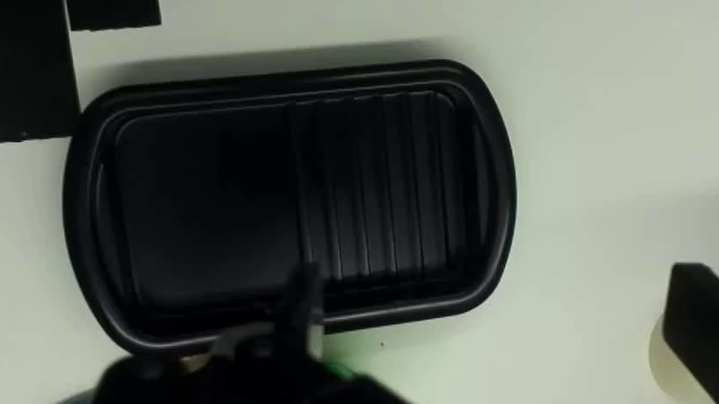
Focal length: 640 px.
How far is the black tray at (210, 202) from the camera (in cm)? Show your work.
Physical span ≈ 26.3 cm
Edges: (64, 228), (515, 190)
Apparent span = sqrt((515 - 64)^2 + (228 - 190)^2) = 453 px
Depth = focal length * physical span / apparent span = 640 * 26.3 / 453 = 37.2 cm
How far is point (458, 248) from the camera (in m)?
0.41
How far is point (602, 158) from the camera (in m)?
0.42
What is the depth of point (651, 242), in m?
0.44
